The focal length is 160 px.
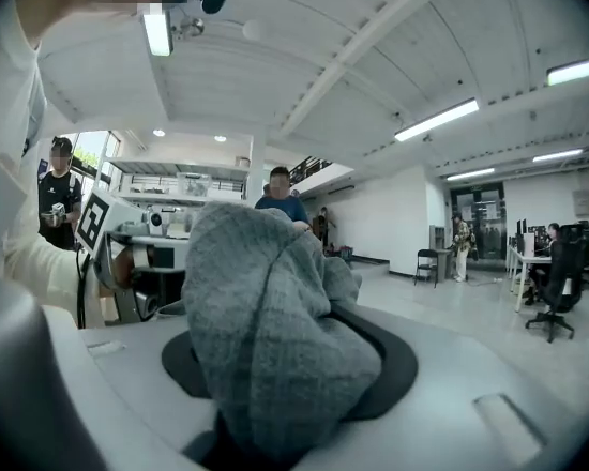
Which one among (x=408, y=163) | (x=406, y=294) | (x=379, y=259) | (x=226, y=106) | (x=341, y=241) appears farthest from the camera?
(x=341, y=241)

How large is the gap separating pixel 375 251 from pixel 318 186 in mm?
2820

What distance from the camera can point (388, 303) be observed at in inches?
92.29

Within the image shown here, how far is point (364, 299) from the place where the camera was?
2599mm

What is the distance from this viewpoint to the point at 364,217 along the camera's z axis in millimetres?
4969

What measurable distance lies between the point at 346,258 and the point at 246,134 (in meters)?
4.134

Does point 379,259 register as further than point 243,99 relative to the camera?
Yes

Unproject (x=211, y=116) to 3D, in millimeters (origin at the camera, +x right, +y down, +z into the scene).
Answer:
(-1383, -1966, 2108)

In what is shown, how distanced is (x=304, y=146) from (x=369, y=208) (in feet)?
9.903

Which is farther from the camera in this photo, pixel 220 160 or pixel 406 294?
pixel 220 160

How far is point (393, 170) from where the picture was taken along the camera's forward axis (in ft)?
13.001

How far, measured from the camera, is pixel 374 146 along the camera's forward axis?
9.584ft

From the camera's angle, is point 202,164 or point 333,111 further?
point 333,111

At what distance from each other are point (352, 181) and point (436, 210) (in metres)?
2.696

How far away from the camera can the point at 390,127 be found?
224.8 cm

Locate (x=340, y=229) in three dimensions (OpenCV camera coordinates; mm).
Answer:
(1701, -211, 5936)

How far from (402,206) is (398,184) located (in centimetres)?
60.7

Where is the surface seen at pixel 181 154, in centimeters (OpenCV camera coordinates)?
(-519.0, -363.7, 598.7)

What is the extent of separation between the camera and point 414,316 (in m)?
1.810

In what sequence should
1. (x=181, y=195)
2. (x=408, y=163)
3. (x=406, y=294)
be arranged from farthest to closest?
(x=408, y=163) > (x=406, y=294) > (x=181, y=195)

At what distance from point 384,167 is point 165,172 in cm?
489.8

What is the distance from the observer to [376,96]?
5.318 ft

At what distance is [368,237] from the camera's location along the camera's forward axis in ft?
15.830
